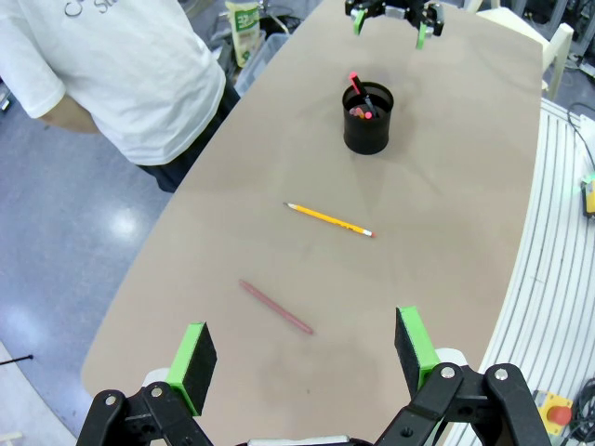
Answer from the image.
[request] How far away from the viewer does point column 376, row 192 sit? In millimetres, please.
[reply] Roughly 554 mm
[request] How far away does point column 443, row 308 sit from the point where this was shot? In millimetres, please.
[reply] Roughly 472 mm
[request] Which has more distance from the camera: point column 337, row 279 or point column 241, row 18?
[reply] Point column 241, row 18
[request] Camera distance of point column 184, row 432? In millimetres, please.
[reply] Roughly 77 mm
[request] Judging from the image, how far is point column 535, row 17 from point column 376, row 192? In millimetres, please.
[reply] Roughly 2487 mm
